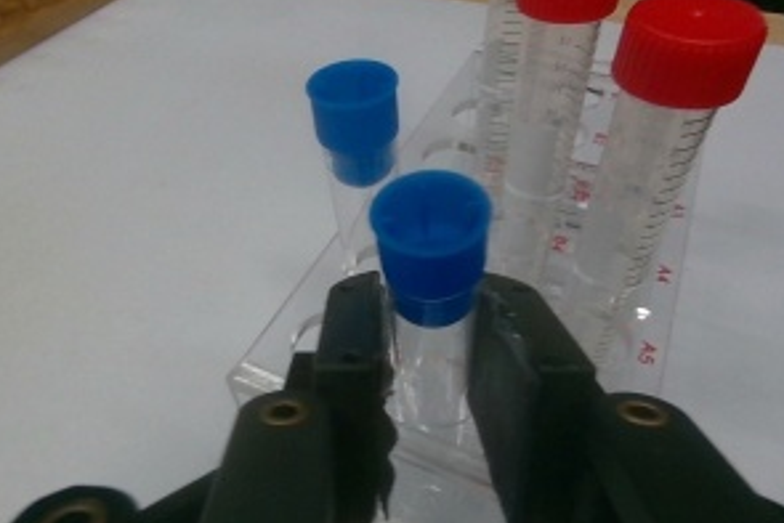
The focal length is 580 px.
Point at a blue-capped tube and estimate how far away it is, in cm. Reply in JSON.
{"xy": [431, 211], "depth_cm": 7.5}
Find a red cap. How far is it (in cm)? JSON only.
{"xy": [694, 33], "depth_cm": 8.6}
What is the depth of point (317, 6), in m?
0.399
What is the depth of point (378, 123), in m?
0.101
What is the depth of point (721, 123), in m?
0.289
